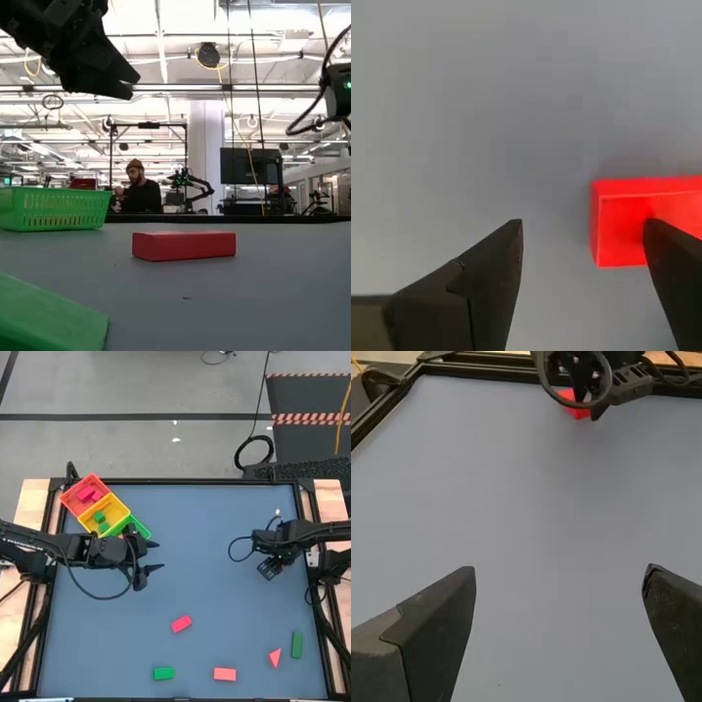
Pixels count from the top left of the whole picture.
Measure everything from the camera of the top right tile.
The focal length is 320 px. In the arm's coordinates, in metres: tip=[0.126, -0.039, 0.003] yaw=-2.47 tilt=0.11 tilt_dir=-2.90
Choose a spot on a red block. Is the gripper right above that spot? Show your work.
Red block: pixel (680, 218)
Where the gripper would land: (583, 229)
Offset right in the picture ≈ 0.031 m
Offset up in the picture ≈ 0.006 m
Picture right, in the arm's axes = (cos(yaw), sin(yaw)) = (cos(-2.47), sin(-2.47)) = (-0.783, -0.622)
Picture up, in the arm's axes = (-sin(yaw), cos(yaw)) = (0.622, -0.783)
Move = offset right × picture right + offset up × picture up = 0.031 × (-0.783, -0.622) + 0.006 × (0.622, -0.783) = (-0.021, -0.024) m
Target = tip + move = (0.126, -0.039) + (-0.021, -0.024) = (0.105, -0.063) m
Distance to move = √((-0.021)² + (-0.024)²) = 0.032 m
Lined up (within 0.02 m)? 0.032 ≥ 0.02, so no
